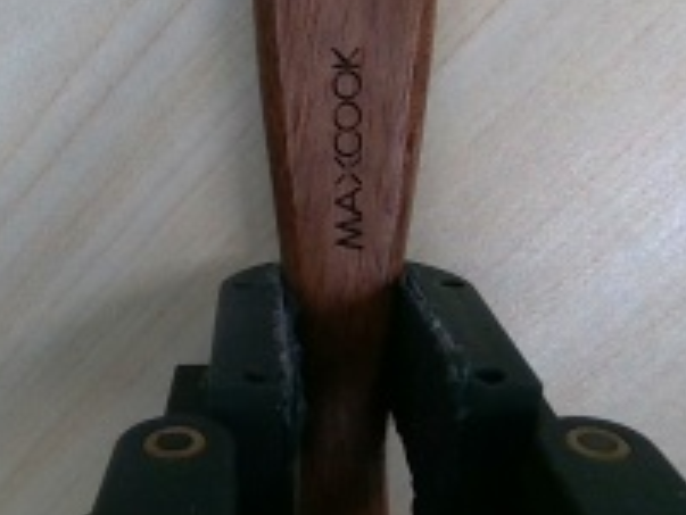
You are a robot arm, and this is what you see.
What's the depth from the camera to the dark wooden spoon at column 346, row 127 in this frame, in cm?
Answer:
Around 8.6cm.
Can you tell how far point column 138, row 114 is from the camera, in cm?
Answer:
Around 10.6cm.
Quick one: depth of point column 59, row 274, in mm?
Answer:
Around 108mm.
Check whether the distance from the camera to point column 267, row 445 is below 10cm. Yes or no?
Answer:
Yes.
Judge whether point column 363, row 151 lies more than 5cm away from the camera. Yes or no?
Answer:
Yes.
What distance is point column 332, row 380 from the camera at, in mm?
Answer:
Around 89mm.
